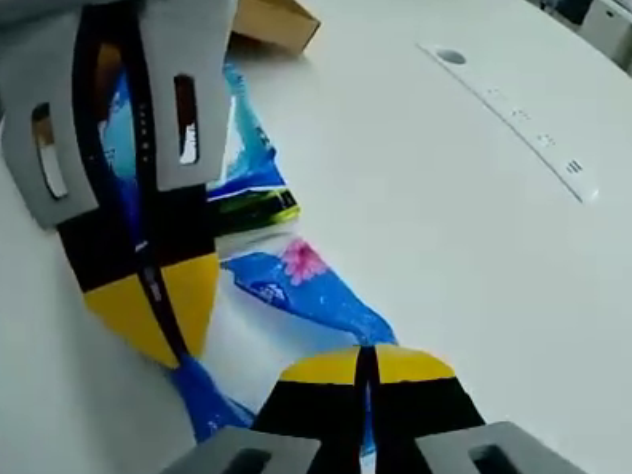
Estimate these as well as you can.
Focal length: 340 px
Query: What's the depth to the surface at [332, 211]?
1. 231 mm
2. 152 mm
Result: 1
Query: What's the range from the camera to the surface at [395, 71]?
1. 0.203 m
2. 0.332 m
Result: 2
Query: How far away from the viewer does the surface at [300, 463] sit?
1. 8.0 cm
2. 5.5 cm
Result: 2
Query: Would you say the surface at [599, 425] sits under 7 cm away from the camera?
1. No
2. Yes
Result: 1
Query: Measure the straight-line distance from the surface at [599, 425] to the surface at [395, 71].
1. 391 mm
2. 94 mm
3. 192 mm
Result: 1
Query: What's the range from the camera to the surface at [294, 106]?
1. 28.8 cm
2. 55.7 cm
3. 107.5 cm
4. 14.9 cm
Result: 1
